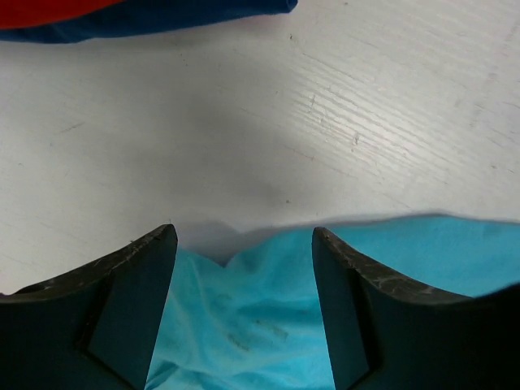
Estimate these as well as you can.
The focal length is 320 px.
* **viewer distance to the cloth at pixel <242, 324> (m):** 0.19
